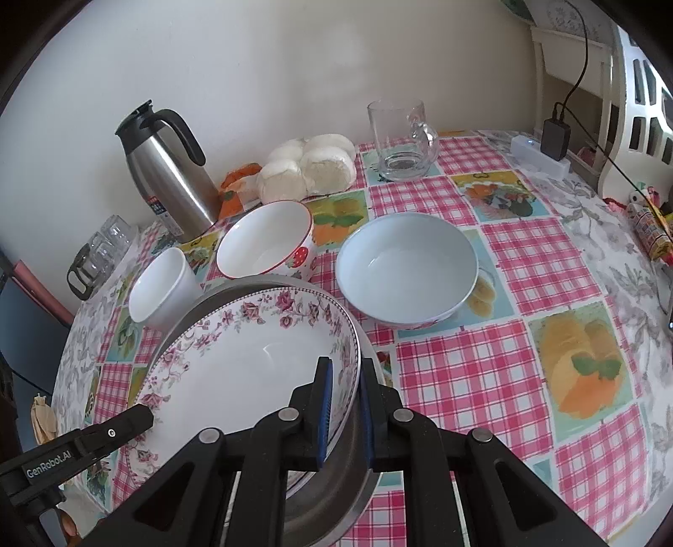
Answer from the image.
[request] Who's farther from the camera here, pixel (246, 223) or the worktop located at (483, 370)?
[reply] pixel (246, 223)
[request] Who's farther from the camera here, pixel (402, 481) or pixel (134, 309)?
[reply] pixel (134, 309)
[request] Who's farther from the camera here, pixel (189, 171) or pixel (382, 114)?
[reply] pixel (189, 171)
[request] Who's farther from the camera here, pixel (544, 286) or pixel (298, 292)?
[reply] pixel (544, 286)
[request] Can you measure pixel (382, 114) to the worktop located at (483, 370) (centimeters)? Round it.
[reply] 32 cm
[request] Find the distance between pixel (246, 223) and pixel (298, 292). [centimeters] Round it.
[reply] 16 cm
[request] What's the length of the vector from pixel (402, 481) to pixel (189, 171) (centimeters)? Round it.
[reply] 51 cm
